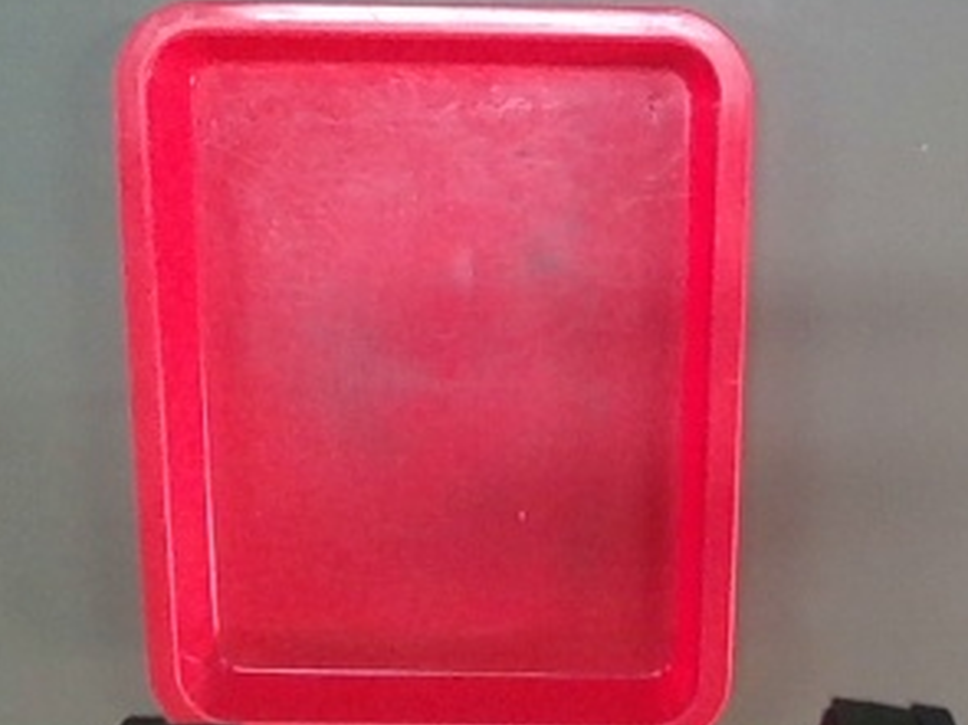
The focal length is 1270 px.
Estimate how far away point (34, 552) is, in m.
0.593
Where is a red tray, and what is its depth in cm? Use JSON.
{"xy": [438, 237], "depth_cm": 56.6}
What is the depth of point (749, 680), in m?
0.610
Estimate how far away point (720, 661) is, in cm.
58.2
